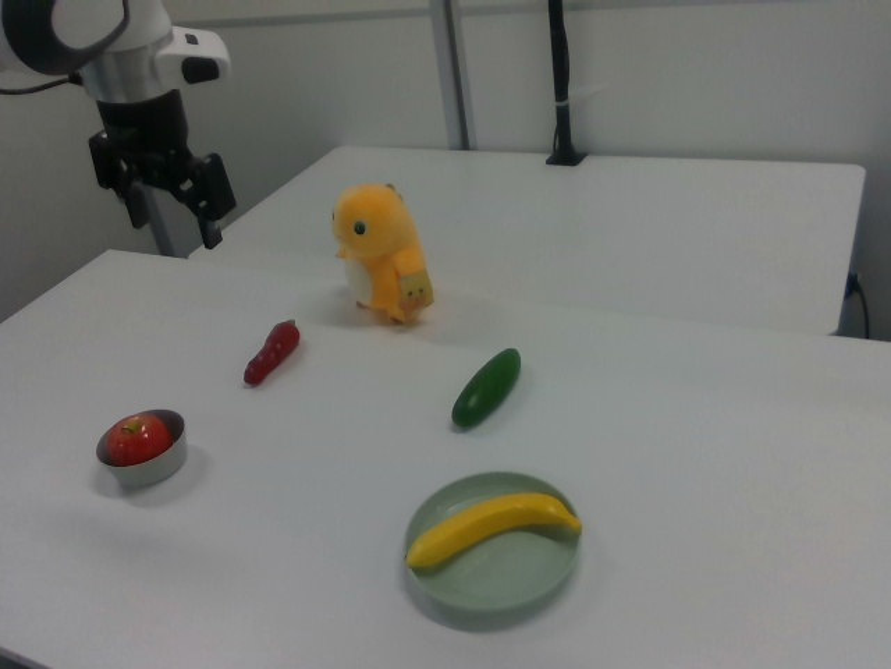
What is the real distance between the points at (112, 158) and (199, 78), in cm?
15.3
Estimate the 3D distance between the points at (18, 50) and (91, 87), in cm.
12.3
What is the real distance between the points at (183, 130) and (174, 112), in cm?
2.2
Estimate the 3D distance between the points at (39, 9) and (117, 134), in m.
0.174
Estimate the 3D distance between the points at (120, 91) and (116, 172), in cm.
16.2
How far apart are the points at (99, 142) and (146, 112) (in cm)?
10.6
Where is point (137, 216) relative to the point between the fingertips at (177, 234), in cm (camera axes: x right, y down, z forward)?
-4.3, -1.9, 0.0
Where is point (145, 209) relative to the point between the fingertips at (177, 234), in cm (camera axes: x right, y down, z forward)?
-3.7, -2.8, 0.9
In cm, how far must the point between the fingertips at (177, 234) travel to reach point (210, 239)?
5.3
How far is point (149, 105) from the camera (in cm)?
77.0
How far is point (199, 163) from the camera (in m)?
0.799
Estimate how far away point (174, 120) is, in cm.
78.8
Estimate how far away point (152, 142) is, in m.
0.783
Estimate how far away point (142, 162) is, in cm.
82.7
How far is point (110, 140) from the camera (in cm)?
79.2
